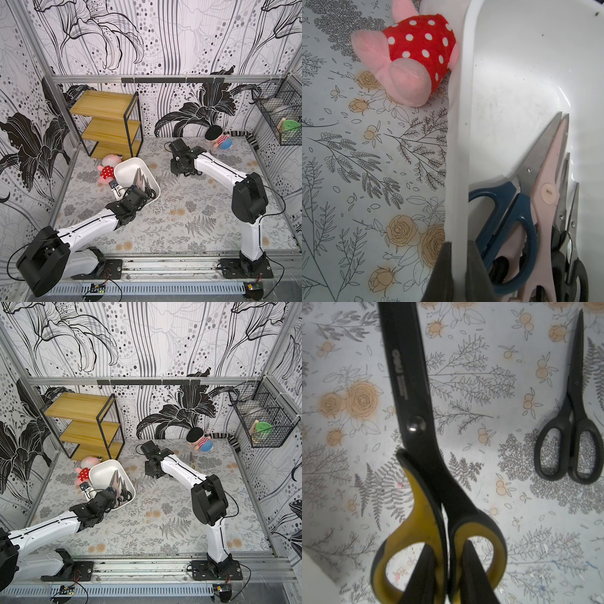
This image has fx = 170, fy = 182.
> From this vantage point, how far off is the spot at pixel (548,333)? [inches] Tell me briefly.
That's 7.6 inches.
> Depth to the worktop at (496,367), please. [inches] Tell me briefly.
Close to 7.7 inches.
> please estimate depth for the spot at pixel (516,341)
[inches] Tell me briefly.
The spot at pixel (516,341) sits about 7.7 inches away.
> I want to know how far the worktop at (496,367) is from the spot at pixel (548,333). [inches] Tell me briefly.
It comes to 2.6 inches.
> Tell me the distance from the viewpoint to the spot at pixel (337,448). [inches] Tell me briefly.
That's 8.1 inches.
